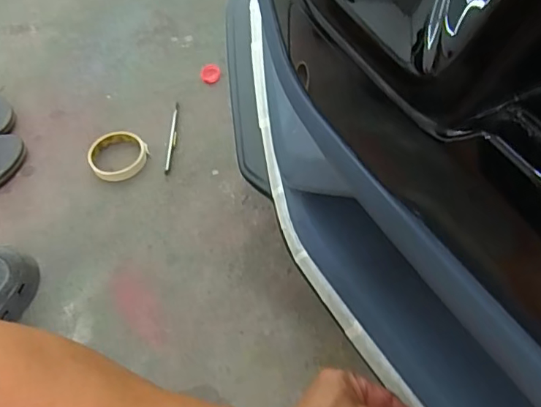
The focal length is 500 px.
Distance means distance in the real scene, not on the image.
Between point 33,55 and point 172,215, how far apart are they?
45.2 cm

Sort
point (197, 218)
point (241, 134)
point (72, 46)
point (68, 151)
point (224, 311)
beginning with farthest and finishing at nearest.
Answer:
1. point (72, 46)
2. point (68, 151)
3. point (197, 218)
4. point (224, 311)
5. point (241, 134)

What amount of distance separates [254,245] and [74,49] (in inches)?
20.83

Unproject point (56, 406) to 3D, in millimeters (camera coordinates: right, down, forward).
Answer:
(-117, 111, 274)

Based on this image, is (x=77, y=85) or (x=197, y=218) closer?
(x=197, y=218)

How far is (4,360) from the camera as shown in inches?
10.84

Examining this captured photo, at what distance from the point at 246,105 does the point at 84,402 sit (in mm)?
376

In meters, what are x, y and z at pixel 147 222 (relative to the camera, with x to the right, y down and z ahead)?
(-0.177, 0.027, 0.719)

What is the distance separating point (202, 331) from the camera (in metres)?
0.626

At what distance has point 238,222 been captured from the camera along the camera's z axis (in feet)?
2.324

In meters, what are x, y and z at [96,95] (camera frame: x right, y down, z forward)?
(-0.297, -0.184, 0.853)

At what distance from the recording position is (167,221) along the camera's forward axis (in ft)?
2.363

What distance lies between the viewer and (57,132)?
816 millimetres

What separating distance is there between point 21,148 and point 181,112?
25.4 centimetres

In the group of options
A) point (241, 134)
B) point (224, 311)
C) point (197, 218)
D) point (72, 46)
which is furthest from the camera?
point (72, 46)

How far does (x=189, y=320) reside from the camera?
2.084 ft

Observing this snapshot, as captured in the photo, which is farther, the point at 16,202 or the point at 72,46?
the point at 72,46

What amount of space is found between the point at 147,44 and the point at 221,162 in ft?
1.015

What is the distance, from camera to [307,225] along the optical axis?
44.9cm

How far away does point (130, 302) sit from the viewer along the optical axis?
64.6 cm

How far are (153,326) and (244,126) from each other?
27.6cm

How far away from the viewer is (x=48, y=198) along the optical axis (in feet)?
2.454

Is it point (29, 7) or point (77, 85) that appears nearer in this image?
point (77, 85)
